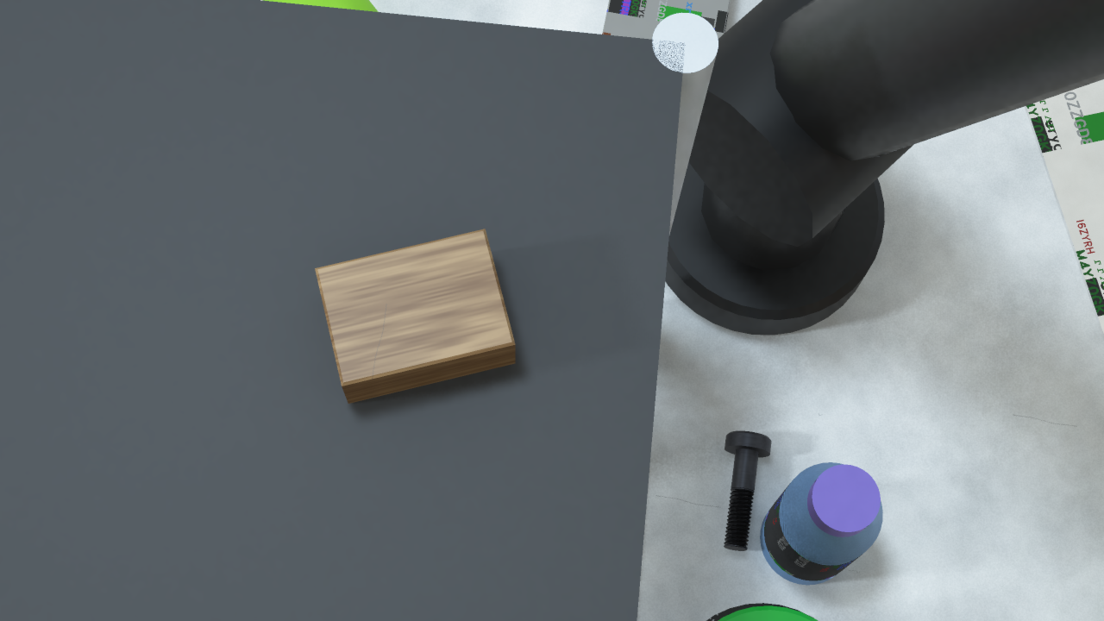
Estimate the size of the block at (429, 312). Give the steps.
True size ~ 5.2 cm
Edge pixels: (330, 336), (502, 295)
Size in pixels = sqrt((502 - 330)**2 + (336 - 295)**2) = 177 px
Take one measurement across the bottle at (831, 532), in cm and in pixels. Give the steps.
True size ~ 4.4 cm
Edge pixels: (787, 488), (857, 558)
Size in pixels = sqrt((857 - 787)**2 + (558 - 488)**2) = 99 px
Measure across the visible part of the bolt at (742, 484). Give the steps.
True size ~ 5.8 cm
Edge pixels: (735, 549), (749, 431)
Size in pixels = sqrt((749 - 735)**2 + (549 - 431)**2) = 119 px
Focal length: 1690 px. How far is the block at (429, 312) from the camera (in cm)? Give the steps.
Distance = focal length * true size / size in pixels = 1690 * 5.2 / 177 = 49.6 cm
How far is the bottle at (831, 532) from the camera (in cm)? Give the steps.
Distance = focal length * true size / size in pixels = 1690 * 4.4 / 99 = 75.1 cm
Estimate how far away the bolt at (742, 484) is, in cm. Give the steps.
Distance = focal length * true size / size in pixels = 1690 * 5.8 / 119 = 82.4 cm
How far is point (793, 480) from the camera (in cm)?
77.2
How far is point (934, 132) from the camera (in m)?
0.619
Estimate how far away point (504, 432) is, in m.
0.516
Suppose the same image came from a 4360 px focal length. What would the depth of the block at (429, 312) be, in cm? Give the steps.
Distance = focal length * true size / size in pixels = 4360 * 5.2 / 177 = 128.1 cm
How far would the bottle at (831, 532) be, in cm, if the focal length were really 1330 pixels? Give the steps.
Distance = focal length * true size / size in pixels = 1330 * 4.4 / 99 = 59.1 cm
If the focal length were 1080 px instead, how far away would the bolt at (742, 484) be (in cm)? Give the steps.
Distance = focal length * true size / size in pixels = 1080 * 5.8 / 119 = 52.6 cm
